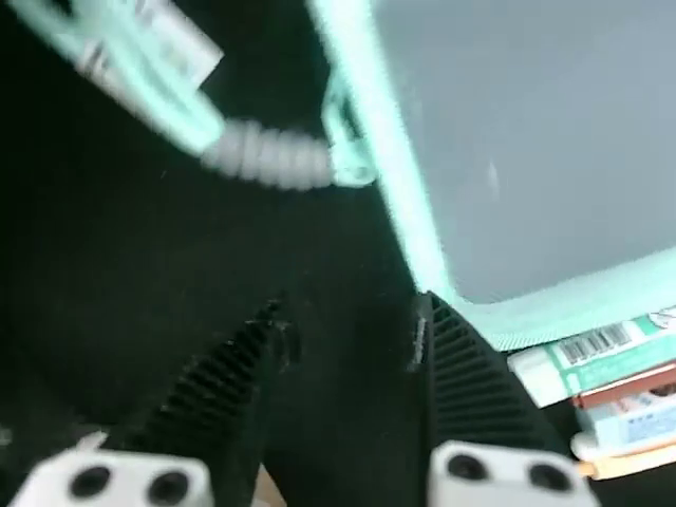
(1) depth from camera for the surface at x=97, y=268
Give it in meters.
Solution: ~0.164 m
(2) Find the depth of the surface at x=147, y=310. Give it in meters.
Solution: ~0.169 m
(3) Of the surface at x=368, y=51 and the surface at x=124, y=490, which has the smaller depth?
Solution: the surface at x=124, y=490
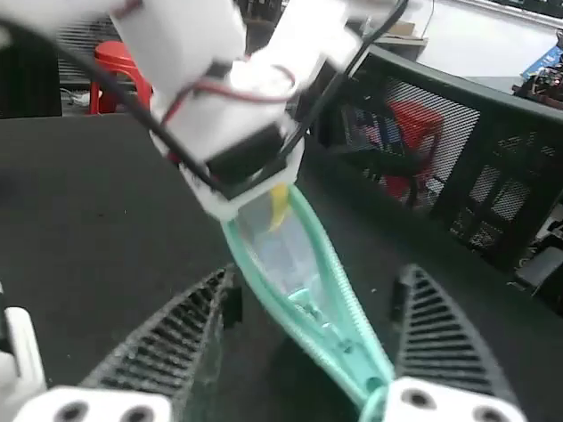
(4) depth from camera for the surface at x=11, y=192
Give it in meters.
Solution: ~0.401 m
(5) Find the depth of the surface at x=78, y=251. Give it in meters.
Solution: ~0.360 m
(6) Of the surface at x=249, y=366 and the surface at x=476, y=319, which has the smaller depth?
Solution: the surface at x=249, y=366
